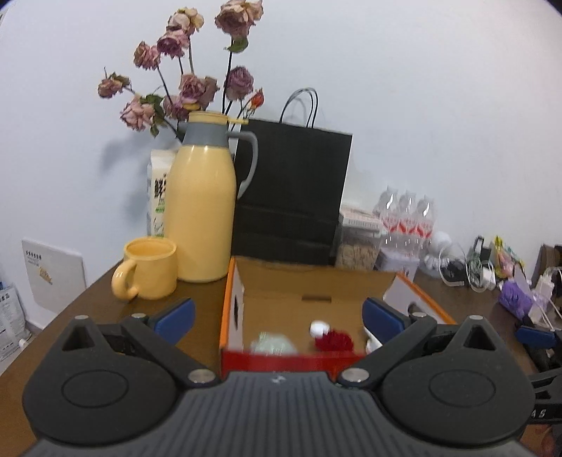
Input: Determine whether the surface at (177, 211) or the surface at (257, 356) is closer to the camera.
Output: the surface at (257, 356)
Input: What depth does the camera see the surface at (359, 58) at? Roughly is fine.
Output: roughly 58 centimetres
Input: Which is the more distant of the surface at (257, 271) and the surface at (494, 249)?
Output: the surface at (494, 249)
